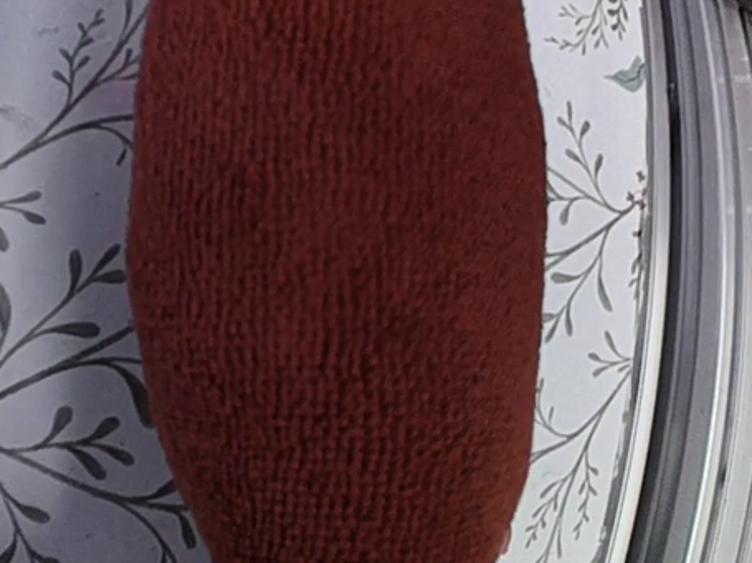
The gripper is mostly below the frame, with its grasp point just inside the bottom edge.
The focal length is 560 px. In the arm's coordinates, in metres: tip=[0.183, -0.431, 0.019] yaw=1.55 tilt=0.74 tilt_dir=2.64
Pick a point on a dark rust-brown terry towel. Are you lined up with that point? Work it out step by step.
Dark rust-brown terry towel: pixel (339, 202)
Spot straight below the gripper: (352, 543)
Error right in the image ≈ -0.020 m
Error up in the image ≈ 0.049 m
Image right, in the arm's axes = (cos(yaw), sin(yaw)) = (cos(1.55), sin(1.55)) = (0.021, 1.000)
Image up, in the arm's axes = (-sin(yaw), cos(yaw)) = (-1.000, 0.021)
Move = error right × image right + error up × image up = -0.020 × (0.021, 1.000) + 0.049 × (-1.000, 0.021) = (-0.049, -0.019) m
Goal = tip + move = (0.183, -0.431) + (-0.049, -0.019) = (0.134, -0.450) m
Length of the move = √((-0.049)² + (-0.019)²) = 0.053 m
Lined up (within 0.02 m)? 0.053 ≥ 0.02, so no
